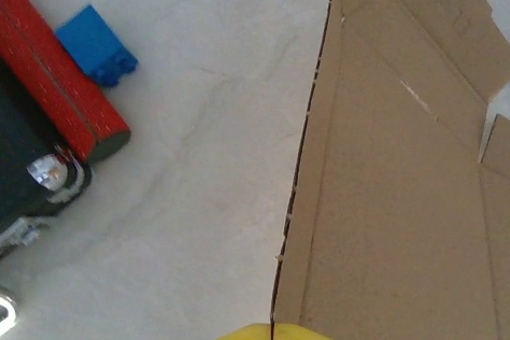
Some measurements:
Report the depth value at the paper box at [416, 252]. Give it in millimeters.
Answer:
about 194 mm
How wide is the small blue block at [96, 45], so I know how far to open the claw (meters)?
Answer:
about 0.032 m
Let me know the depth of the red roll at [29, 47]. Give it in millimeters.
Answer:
about 273 mm
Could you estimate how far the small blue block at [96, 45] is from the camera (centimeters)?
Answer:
about 28.0 cm
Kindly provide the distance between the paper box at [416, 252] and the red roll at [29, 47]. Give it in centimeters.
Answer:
about 26.7 cm
